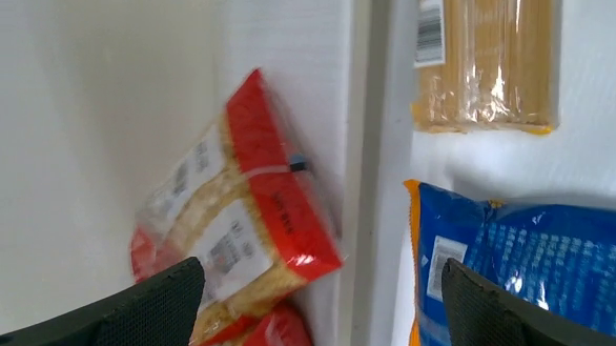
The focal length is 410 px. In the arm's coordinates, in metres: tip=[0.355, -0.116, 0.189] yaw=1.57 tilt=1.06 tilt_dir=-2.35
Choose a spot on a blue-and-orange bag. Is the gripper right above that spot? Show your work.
Blue-and-orange bag: at (547, 267)
Spot straight below the gripper: (518, 215)
Gap right in the image ≈ 0.022 m
Gap up in the image ≈ -0.024 m
Image right, in the arm's axes = (cos(yaw), sin(yaw)) = (cos(1.57), sin(1.57)) = (0.001, 1.000)
Image up, in the arm's axes = (-sin(yaw), cos(yaw)) = (-1.000, 0.001)
Move = gap right · image right + gap up · image up = 0.022 · (0.001, 1.000) + (-0.024) · (-1.000, 0.001) = (0.024, 0.022) m
Target = tip + move = (0.355, -0.116) + (0.024, 0.022) = (0.379, -0.094) m
Distance to move = √(0.024² + 0.022²) = 0.033 m
Lined up (within 0.02 m)? 0.033 ≥ 0.02, so no
